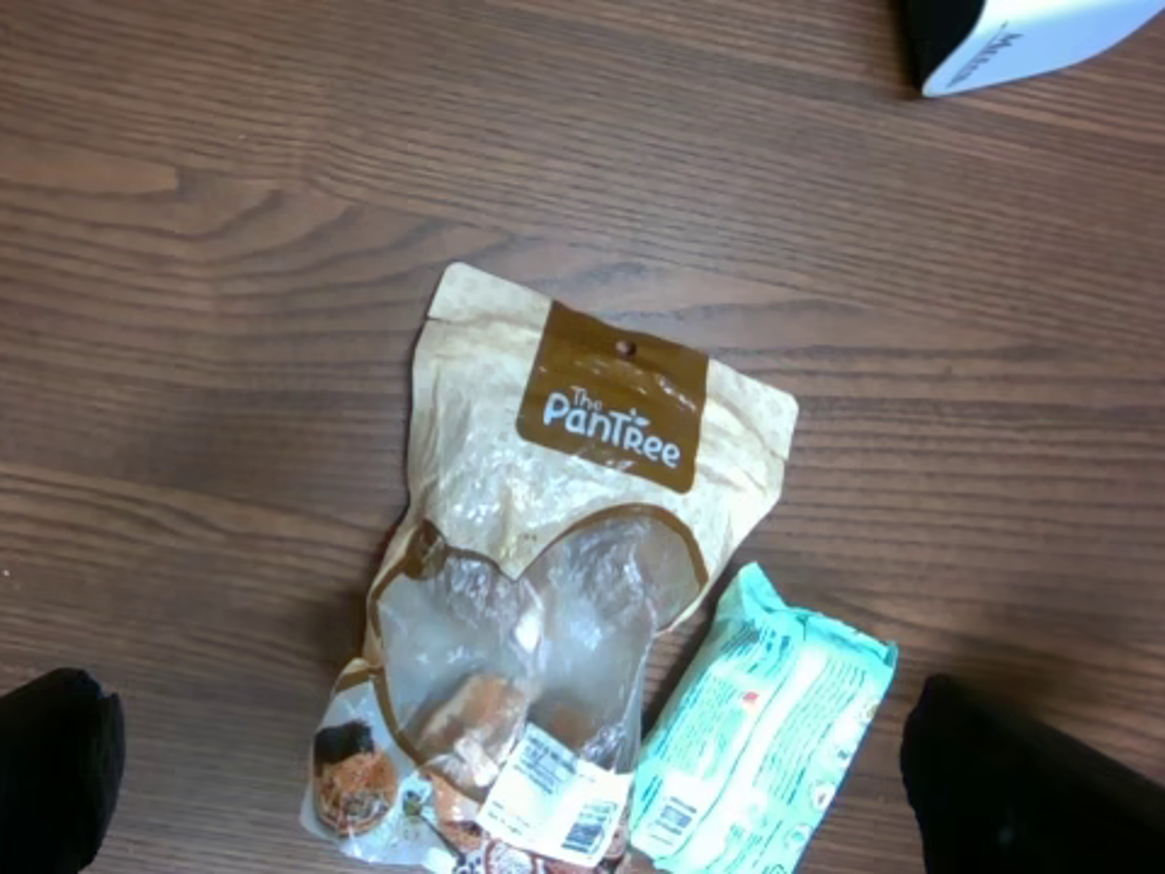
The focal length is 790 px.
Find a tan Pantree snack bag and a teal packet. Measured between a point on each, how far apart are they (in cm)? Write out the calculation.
Tan Pantree snack bag: at (600, 445), depth ~ 28.5 cm
Teal packet: at (768, 714), depth ~ 30.2 cm
Offset in the image plane ~ 12.4 cm
Depth offset = 30.2 - 28.5 = 1.7 cm
Total distance = sqrt(offset in the image plane**2 + depth offset**2) = sqrt(12.4**2 + 1.7**2) = 12.5 cm
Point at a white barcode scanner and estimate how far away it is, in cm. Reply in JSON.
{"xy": [984, 40], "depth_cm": 28.7}
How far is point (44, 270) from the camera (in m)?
0.300
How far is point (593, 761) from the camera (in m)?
0.284
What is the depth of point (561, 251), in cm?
31.8
